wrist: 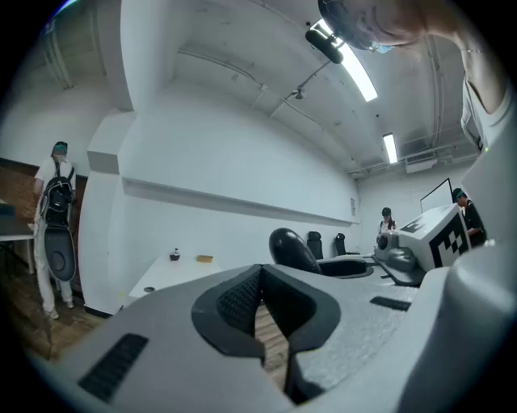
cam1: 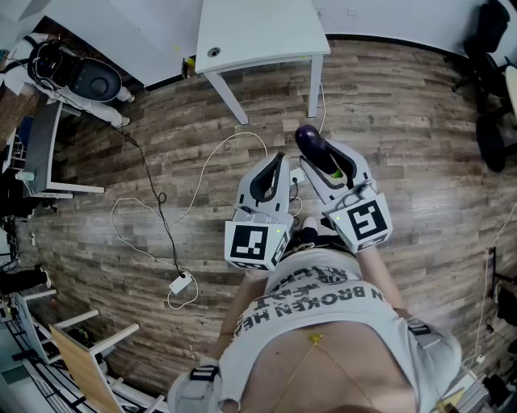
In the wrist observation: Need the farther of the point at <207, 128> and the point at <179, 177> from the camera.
The point at <207, 128>
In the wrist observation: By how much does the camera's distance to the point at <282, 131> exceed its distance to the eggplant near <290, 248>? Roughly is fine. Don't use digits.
Two hundred nine centimetres
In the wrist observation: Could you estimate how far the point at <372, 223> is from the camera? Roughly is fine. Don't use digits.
Three hundred forty-nine centimetres
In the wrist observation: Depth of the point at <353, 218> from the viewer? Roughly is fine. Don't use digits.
Three hundred fifty-three centimetres
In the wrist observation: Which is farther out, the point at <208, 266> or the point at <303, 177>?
The point at <303, 177>
